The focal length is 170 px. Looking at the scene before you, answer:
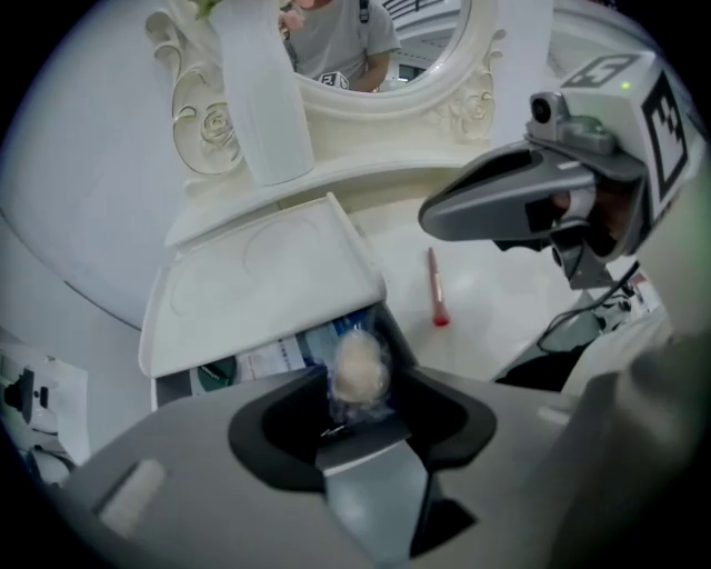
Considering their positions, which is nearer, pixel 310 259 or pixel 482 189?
pixel 482 189

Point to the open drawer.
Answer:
[179,385]

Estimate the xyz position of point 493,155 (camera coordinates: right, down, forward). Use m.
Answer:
(0.095, -0.091, 0.081)

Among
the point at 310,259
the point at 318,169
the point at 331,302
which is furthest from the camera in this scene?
the point at 318,169

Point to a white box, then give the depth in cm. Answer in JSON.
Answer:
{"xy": [267, 282], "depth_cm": 12.9}

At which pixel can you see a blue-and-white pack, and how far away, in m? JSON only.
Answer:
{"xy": [278, 353], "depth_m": 0.145}

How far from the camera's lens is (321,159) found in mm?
230

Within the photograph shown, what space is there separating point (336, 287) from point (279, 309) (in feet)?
0.150

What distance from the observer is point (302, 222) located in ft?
0.529

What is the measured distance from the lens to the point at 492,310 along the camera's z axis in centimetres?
18.6

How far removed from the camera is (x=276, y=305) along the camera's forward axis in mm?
119

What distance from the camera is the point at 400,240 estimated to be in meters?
0.252

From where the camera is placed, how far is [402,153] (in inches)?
9.37

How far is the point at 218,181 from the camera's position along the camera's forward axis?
212 mm

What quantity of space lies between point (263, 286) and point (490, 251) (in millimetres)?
327

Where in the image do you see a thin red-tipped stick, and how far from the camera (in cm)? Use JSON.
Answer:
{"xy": [437, 292], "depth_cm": 20.0}

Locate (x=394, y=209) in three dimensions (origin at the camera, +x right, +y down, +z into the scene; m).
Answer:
(0.066, -0.140, 0.294)

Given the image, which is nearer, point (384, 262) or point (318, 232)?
point (318, 232)

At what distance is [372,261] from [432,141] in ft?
1.225

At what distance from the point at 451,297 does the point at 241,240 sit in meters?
0.258

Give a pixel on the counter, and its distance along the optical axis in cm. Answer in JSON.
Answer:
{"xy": [489, 299], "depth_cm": 19.5}

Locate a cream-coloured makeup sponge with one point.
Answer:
(361, 368)

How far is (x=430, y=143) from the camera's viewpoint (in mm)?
287
